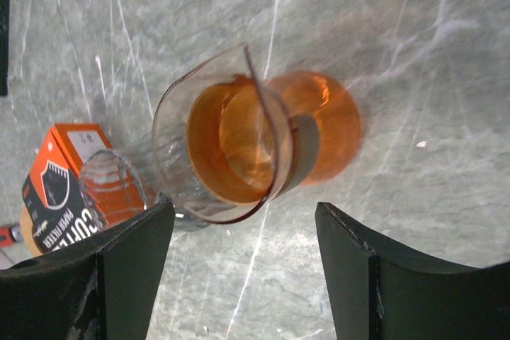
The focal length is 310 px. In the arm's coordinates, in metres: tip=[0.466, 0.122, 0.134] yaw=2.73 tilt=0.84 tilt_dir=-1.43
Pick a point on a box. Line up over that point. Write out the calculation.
Box: at (59, 214)
Spot straight below the gripper: (244, 207)
Offset right in the picture: about -0.294 m
Offset up in the picture: about -0.072 m
Picture right, in the arm's axes = (cos(yaw), sin(yaw)) = (cos(2.73), sin(2.73)) = (-0.916, 0.400)
Picture up, in the arm's axes = (-sin(yaw), cos(yaw)) = (-0.400, -0.916)
Move = offset right * picture right + offset up * picture up = -0.294 * (-0.916, 0.400) + (-0.072) * (-0.400, -0.916) = (0.298, -0.052) m
Goal = tip + move = (0.466, 0.122) + (0.298, -0.052) = (0.764, 0.070) m
Length of the move = sqrt(0.298^2 + (-0.052)^2) = 0.303 m
Lined up already (within 0.02 m)? 0.303 >= 0.02, so no
